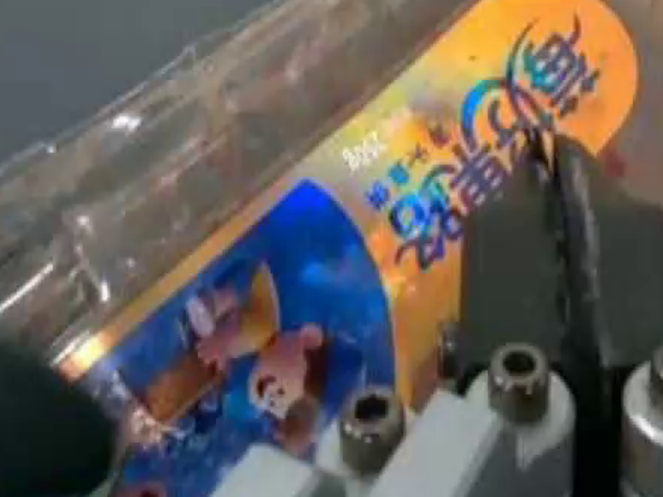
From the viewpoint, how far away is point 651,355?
8.8 centimetres

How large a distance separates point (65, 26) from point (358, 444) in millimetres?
160

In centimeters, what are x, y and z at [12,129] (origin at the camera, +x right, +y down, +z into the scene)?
(-7.5, -2.2, 19.6)

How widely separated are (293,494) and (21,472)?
0.03 m

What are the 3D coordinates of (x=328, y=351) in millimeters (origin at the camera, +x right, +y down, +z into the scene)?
(0, 12, 117)

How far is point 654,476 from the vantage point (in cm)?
8.0

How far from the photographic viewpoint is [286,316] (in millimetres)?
119

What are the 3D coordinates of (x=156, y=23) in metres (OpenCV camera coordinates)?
(-0.046, -0.046, 0.211)

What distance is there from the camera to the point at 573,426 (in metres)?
0.08

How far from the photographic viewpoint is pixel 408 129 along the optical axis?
0.427ft

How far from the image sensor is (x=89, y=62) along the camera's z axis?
0.675ft

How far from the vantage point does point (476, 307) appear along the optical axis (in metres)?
0.10

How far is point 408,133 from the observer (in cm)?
13.0

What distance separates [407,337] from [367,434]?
35 millimetres

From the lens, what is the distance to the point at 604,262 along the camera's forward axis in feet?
0.32
